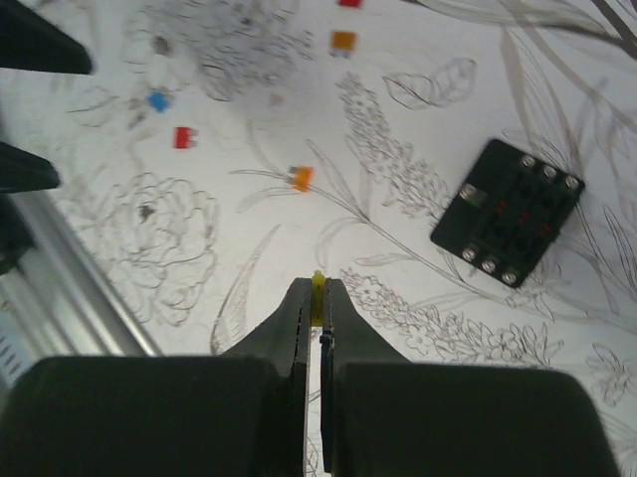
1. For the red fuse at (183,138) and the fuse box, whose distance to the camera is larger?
red fuse
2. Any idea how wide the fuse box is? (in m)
0.070
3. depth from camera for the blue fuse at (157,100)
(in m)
0.357
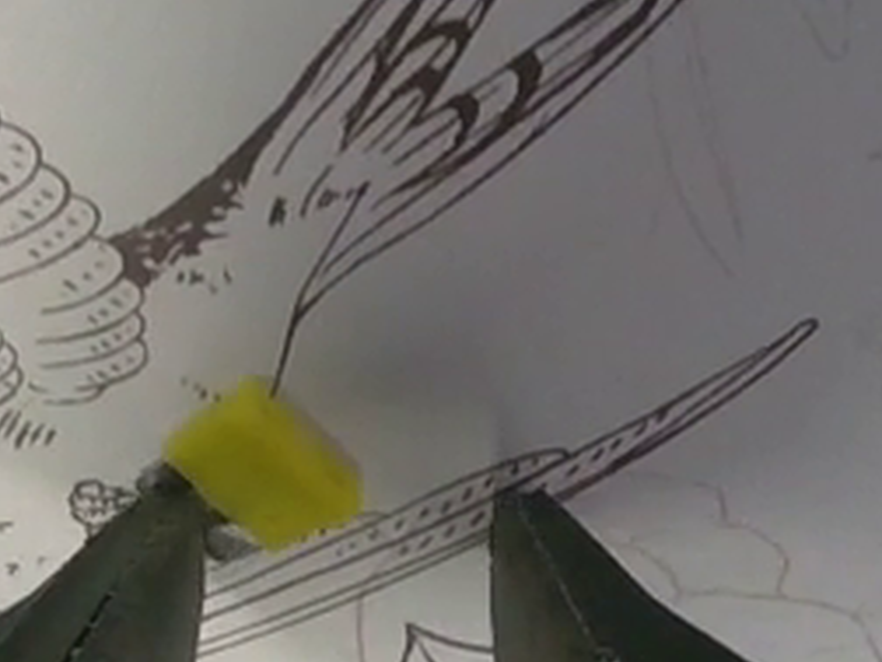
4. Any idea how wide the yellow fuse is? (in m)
0.019
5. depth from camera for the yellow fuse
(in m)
0.142
